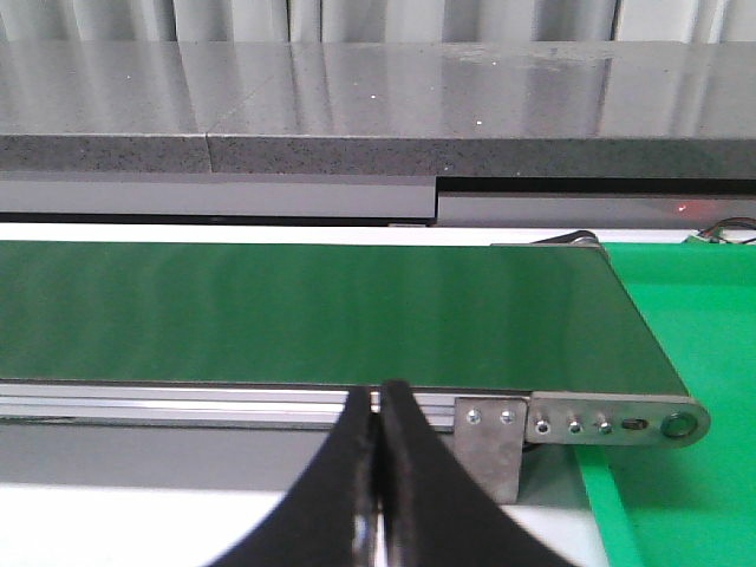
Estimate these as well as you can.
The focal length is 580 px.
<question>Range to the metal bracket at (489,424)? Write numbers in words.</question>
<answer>Two hundred seventy-seven millimetres.</answer>
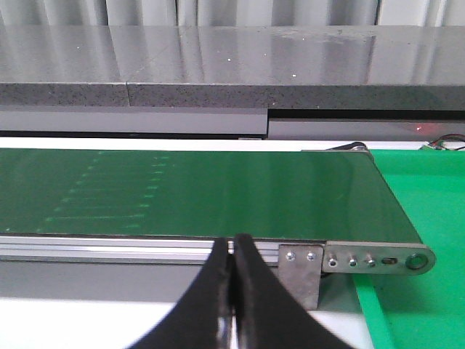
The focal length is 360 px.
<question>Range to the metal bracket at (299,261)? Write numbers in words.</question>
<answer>Two hundred seventy-eight millimetres.</answer>
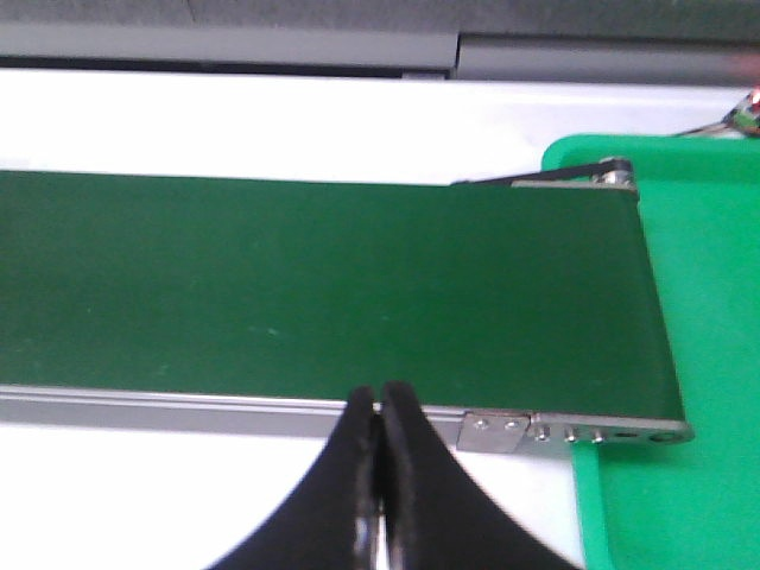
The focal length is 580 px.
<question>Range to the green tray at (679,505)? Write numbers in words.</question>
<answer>Three hundred thirty-five millimetres.</answer>
